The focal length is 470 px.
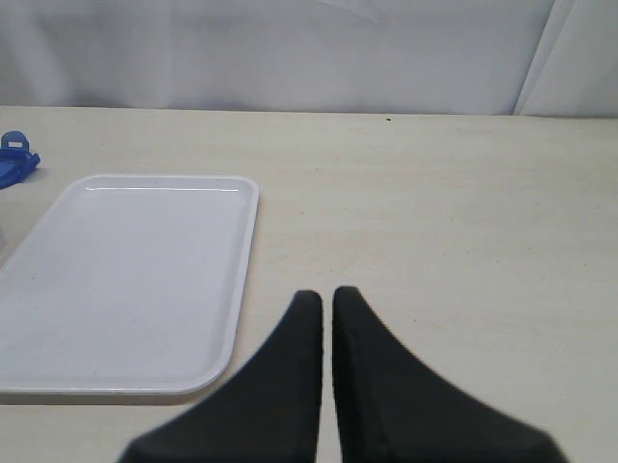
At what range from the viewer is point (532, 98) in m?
0.66

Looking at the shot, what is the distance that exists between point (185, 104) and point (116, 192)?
9.26 inches

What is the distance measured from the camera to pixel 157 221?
0.45 meters

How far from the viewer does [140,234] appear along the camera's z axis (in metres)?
0.43

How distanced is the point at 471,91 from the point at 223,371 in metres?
0.53

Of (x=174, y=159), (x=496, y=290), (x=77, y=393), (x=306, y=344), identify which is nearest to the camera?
(x=306, y=344)

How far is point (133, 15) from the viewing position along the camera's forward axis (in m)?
0.62

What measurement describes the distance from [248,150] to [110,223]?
7.58 inches

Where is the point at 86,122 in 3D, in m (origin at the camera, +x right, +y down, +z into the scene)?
(-0.293, -0.120, 0.635)

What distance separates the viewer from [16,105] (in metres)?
0.69

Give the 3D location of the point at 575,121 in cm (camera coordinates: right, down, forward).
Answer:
(37.3, -12.7, 66.9)

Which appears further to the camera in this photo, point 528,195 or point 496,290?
point 528,195

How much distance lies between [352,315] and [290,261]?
31.1cm

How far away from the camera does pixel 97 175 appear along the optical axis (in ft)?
1.66

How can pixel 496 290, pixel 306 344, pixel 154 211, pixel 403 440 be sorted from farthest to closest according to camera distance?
pixel 154 211, pixel 496 290, pixel 306 344, pixel 403 440

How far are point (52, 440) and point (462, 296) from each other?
29.5 centimetres

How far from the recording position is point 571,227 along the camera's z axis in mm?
462

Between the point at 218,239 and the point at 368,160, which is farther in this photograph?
the point at 368,160

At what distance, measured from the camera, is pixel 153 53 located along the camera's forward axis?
64.3 centimetres

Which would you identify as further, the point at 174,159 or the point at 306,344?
the point at 174,159

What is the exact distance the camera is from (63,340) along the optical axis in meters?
0.33

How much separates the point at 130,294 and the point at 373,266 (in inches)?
7.76

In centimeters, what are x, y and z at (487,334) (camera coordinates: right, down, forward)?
(13.1, 8.9, 34.9)
